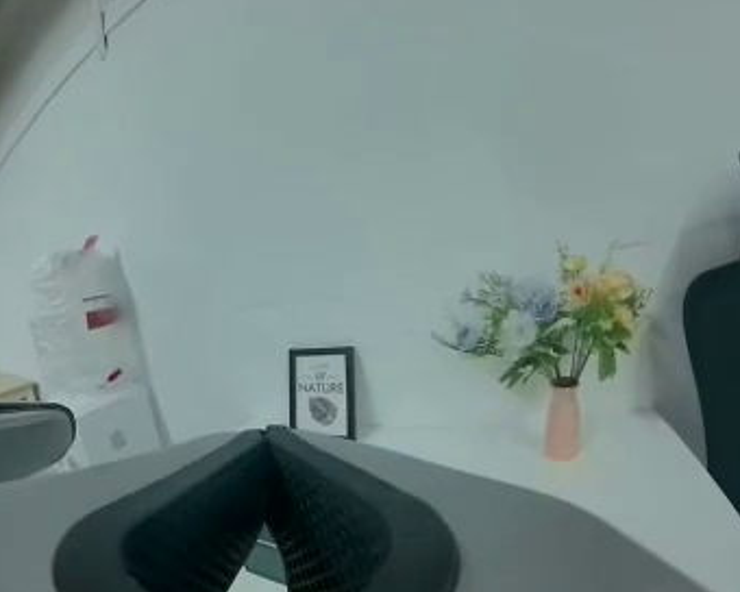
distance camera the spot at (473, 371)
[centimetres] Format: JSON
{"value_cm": 66.4}
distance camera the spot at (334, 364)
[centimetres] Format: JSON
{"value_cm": 71.2}
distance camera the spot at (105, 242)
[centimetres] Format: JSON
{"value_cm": 87.0}
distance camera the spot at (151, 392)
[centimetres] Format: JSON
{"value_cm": 91.2}
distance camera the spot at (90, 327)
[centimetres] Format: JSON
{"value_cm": 73.8}
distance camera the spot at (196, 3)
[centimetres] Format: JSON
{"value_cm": 64.0}
